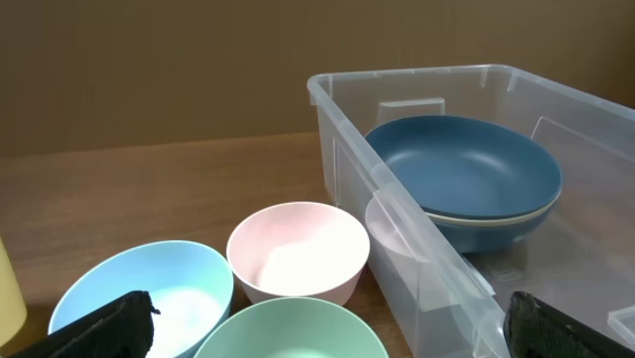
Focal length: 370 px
Quick one: depth of the mint bowl at (x=286, y=343) in inches? No need to be exact. Leave out the unit.

10

which of point (x=412, y=28) and point (x=420, y=281) does the camera see from farther away

point (x=412, y=28)

How far off is point (x=225, y=94) from whoever took this picture in inches? No need to be exact. Leave out the unit.

22

What is the true 3D distance from point (x=534, y=64) to the mint bowl at (x=286, y=343) in inches? No need to be exact. Leave out the unit.

25

What is the true 3D distance from point (x=420, y=281) to point (x=412, y=28) in inches? No need to be exact. Leave out the unit.

19

